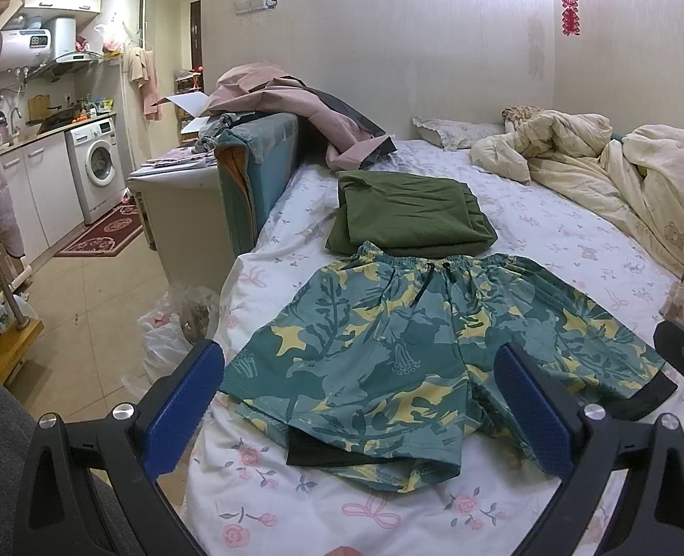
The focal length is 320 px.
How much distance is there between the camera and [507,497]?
0.658 feet

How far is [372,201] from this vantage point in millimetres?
585

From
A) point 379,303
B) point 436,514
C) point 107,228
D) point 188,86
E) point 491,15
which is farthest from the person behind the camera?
point 188,86

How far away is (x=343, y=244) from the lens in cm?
55.4

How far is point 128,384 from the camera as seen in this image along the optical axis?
0.743 m

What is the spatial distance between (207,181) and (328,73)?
113.9 cm

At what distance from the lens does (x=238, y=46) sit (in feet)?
4.326

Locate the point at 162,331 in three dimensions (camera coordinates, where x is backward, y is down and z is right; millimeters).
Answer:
(-800, 159, -512)

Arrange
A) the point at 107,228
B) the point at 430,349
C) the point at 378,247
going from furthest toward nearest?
the point at 107,228 → the point at 378,247 → the point at 430,349

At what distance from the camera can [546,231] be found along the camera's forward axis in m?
0.611

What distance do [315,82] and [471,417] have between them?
168.0 cm

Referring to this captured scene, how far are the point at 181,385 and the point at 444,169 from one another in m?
1.121

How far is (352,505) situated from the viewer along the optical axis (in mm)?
212

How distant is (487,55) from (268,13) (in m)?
1.244

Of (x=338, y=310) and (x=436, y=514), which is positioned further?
(x=338, y=310)

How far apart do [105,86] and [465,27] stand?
3.019m

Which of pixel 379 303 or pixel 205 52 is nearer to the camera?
pixel 379 303

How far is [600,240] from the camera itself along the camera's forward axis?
570mm

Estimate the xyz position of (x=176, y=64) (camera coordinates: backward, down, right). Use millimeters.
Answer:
(-2674, -2389, -1946)

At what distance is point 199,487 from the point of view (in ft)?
0.680

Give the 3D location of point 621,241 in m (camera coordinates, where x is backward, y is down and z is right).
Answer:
(-0.558, -0.074, 0.692)

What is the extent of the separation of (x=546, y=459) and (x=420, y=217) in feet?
1.763
